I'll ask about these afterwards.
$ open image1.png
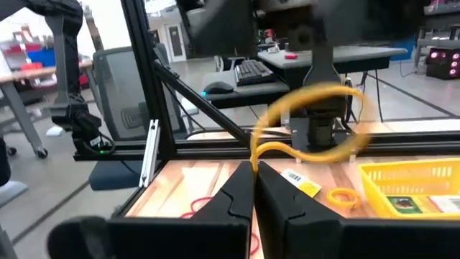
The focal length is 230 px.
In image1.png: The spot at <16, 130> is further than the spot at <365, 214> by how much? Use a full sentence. From the camera, the spot at <16, 130> is more distant than the spot at <365, 214> by 2908 millimeters.
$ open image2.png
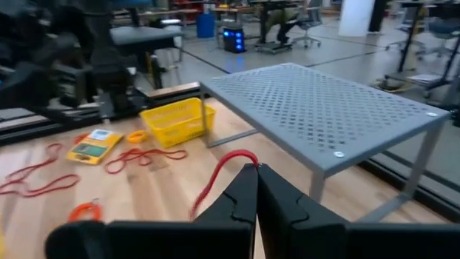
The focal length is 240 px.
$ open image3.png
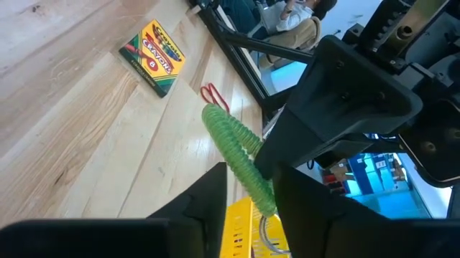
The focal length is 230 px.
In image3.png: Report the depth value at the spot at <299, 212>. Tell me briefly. The spot at <299, 212> sits 76 millimeters from the camera.
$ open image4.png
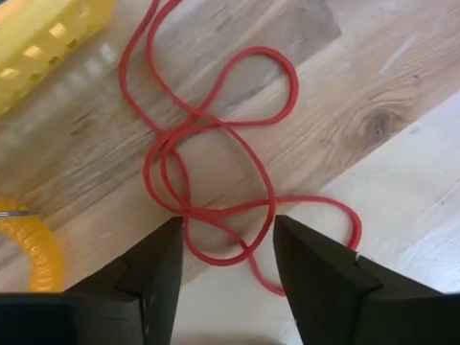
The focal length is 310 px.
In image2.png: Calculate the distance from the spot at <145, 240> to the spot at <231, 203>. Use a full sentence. The real-world distance between the spot at <145, 240> and the spot at <231, 203> is approximately 35 millimeters.
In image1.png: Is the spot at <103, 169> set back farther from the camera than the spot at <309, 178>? Yes
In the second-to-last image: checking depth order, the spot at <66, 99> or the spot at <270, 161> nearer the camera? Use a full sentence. Weighing the spot at <66, 99> against the spot at <270, 161> for camera distance, the nearer is the spot at <270, 161>.
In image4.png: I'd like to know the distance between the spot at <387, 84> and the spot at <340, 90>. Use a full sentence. The real-world distance between the spot at <387, 84> and the spot at <340, 90> is approximately 19 millimeters.
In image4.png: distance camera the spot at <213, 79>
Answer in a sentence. The distance from the camera to the spot at <213, 79> comes out to 107 millimeters.
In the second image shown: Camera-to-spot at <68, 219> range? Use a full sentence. By my estimate, the spot at <68, 219> is 375 millimeters from the camera.
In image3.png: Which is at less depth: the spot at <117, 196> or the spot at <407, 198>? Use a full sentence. Looking at the spot at <117, 196> and the spot at <407, 198>, what sits nearer the lens is the spot at <117, 196>.
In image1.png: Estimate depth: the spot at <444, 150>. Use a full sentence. The distance from the camera to the spot at <444, 150> is 455 millimeters.
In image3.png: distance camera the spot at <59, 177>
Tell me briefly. The depth of the spot at <59, 177> is 165 millimeters.
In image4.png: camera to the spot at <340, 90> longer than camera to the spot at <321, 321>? Yes
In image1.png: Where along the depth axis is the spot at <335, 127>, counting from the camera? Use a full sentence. The picture puts the spot at <335, 127> at a depth of 527 millimeters.
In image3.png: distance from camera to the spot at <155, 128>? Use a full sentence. The camera sees the spot at <155, 128> at a depth of 268 millimeters.
